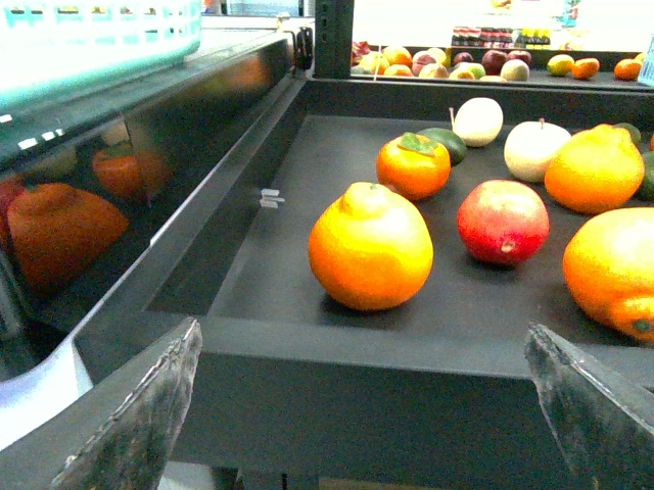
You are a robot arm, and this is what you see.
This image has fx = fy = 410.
- Can you tell how much farther the camera is from the shelf at pixel x=297, y=195 than from the surface at x=467, y=230, in centimeters? Roughly is fine. Just the number.
= 16
- If you stretched a string from the large orange at pixel x=371, y=246 straight to the shelf at pixel x=297, y=195, how long would it be, in centimeters? Roughly is fine. Just the number.
= 26
- Who's closer to the camera, the surface at x=572, y=411 or the large orange at pixel x=371, y=246?
= surface at x=572, y=411
- What's the distance from my viewpoint to the surface at x=155, y=357, in centimeters? Roughly is fine. Just the number.
= 8
- Quick one: the surface at x=511, y=146 or the surface at x=186, y=279, which is farther out from the camera?
= surface at x=511, y=146
